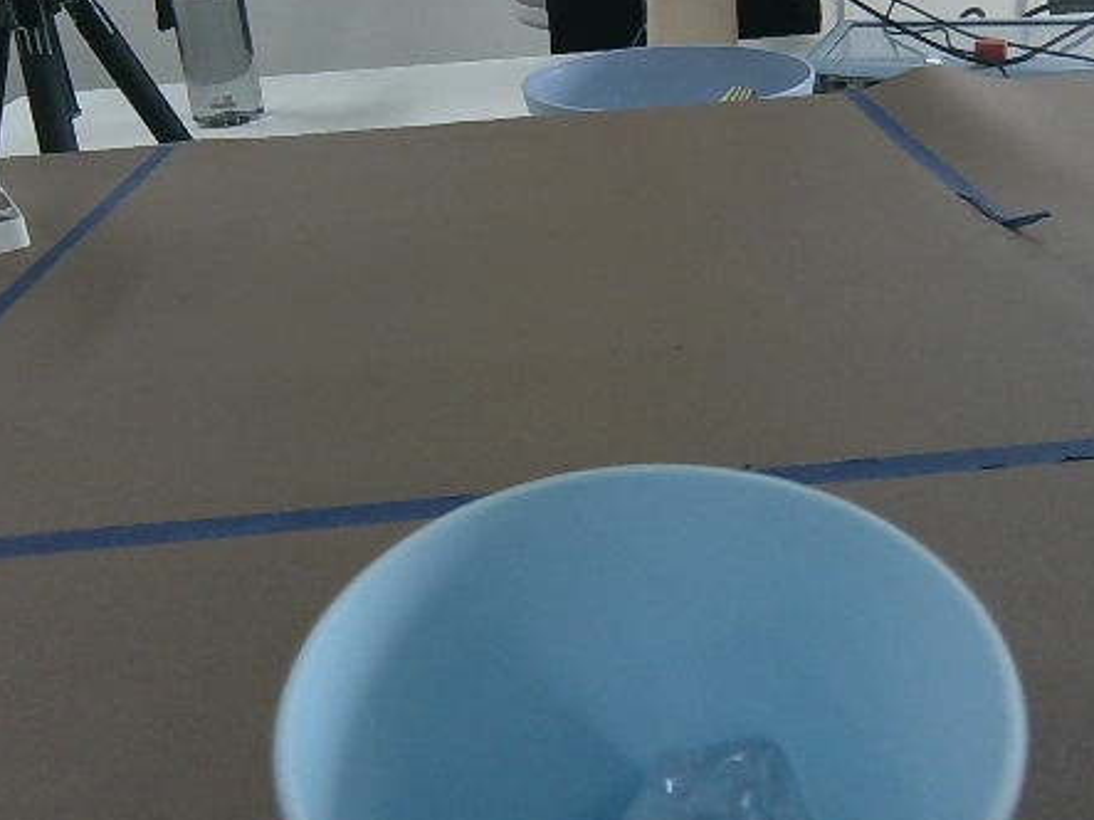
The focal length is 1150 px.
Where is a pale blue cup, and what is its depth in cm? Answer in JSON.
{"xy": [588, 623], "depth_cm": 16.5}
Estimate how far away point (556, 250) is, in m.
0.475
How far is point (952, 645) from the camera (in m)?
0.141
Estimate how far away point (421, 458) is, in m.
0.330
